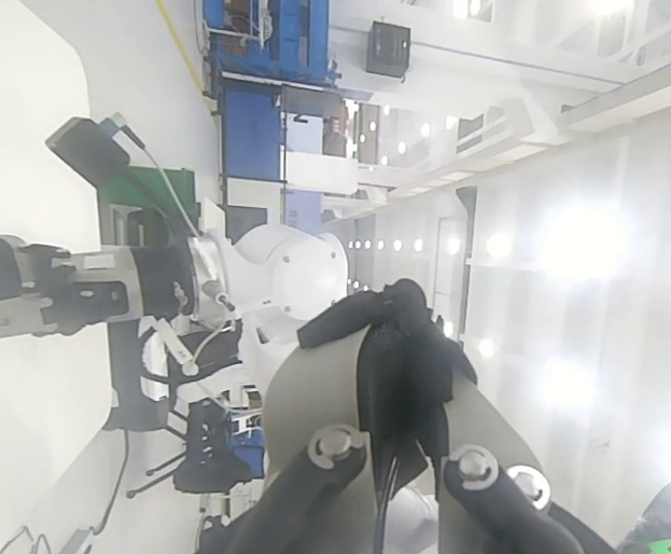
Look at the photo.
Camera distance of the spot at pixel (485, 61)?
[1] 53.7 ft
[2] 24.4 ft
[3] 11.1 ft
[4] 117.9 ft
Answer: 2
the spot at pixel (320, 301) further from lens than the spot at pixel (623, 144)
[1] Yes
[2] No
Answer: 2
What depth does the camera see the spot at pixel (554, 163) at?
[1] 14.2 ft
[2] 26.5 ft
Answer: 2
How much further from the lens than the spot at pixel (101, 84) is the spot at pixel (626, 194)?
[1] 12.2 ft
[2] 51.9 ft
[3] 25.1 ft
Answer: 1
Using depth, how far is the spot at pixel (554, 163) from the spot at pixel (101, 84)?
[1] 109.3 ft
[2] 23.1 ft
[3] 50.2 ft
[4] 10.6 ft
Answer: 2
